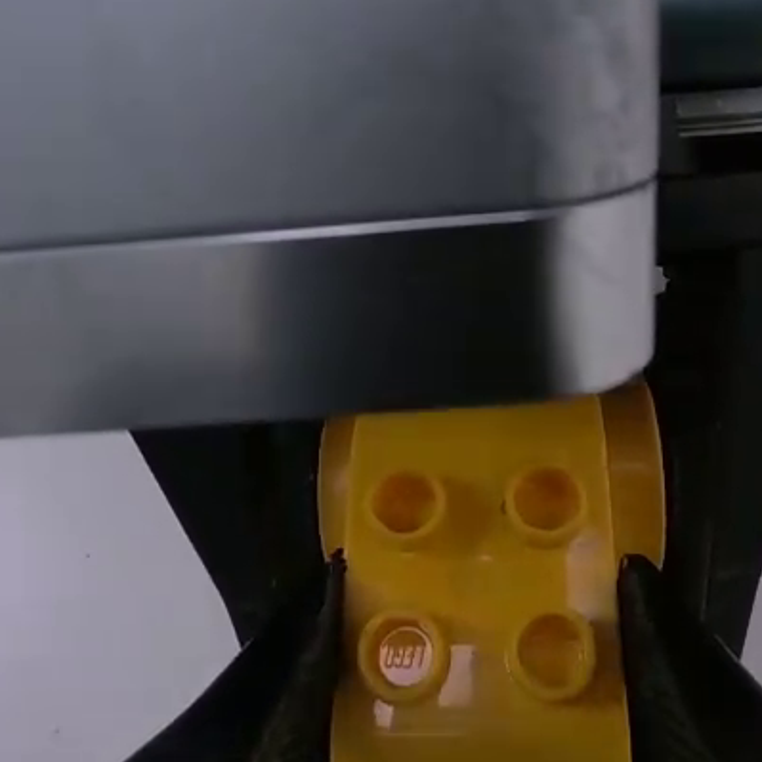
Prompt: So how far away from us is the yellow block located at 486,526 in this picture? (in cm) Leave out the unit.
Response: 8.9

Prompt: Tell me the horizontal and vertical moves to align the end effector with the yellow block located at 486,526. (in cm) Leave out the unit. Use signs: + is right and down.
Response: [0.0, -1.3]

